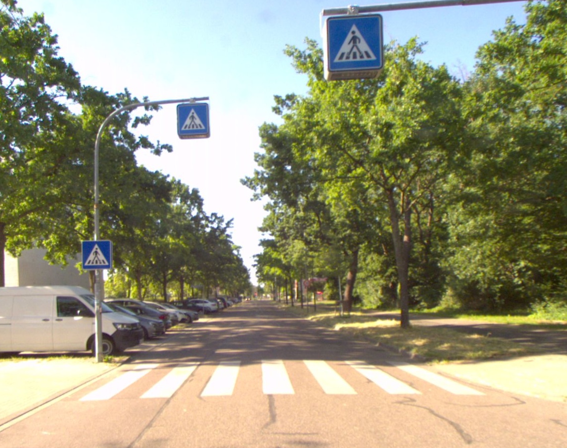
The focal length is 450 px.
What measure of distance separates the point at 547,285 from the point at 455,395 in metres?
36.3

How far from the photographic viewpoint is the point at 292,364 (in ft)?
36.0

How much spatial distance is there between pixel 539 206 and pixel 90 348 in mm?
19076

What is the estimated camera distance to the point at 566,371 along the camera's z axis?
9442 millimetres

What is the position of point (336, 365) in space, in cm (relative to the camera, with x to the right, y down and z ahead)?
(127, 350, 1103)

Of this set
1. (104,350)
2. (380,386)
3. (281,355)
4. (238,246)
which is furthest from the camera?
(238,246)

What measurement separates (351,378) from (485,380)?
2.59 meters

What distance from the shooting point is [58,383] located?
8798mm

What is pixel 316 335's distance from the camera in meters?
19.8

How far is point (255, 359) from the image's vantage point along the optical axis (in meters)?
11.7

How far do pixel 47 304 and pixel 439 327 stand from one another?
1606cm

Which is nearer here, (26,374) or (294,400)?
(294,400)

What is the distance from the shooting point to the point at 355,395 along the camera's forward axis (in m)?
7.38

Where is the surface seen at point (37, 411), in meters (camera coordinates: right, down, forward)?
(-3.96, 2.95, 6.53)

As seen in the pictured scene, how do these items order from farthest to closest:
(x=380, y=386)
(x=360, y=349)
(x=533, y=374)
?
1. (x=360, y=349)
2. (x=533, y=374)
3. (x=380, y=386)

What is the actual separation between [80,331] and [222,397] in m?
6.42

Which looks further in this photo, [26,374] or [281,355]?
[281,355]

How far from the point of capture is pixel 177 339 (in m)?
18.7

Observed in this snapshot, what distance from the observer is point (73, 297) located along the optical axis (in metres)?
12.1

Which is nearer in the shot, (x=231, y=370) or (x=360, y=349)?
(x=231, y=370)

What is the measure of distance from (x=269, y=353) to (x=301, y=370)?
3.04 metres

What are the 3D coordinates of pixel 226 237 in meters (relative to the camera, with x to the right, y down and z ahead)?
(-9.19, 2.17, 70.80)

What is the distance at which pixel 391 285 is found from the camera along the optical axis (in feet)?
137
